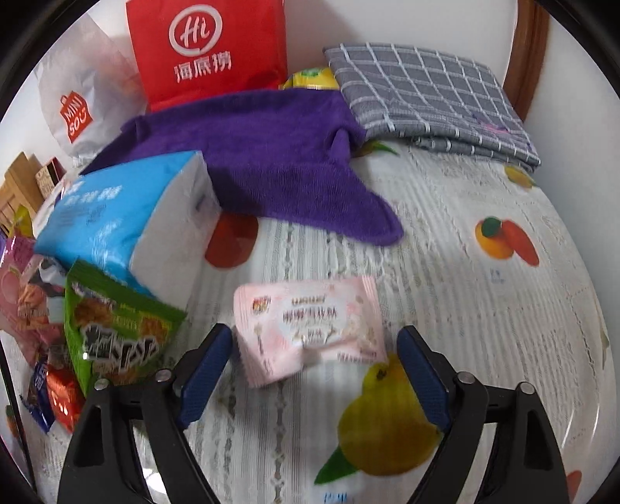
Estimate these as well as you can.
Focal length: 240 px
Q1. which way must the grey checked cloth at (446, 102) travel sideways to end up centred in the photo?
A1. left

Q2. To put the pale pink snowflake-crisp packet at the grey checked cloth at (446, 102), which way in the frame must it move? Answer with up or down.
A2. up

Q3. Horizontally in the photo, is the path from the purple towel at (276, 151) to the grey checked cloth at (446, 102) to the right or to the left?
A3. right

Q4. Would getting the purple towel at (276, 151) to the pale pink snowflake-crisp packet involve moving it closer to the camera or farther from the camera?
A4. closer

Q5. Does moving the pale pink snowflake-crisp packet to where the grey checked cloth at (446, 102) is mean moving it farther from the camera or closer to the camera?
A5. farther

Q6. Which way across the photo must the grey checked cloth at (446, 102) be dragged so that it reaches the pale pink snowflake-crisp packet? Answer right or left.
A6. left

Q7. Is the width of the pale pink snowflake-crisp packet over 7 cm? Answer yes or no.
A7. no

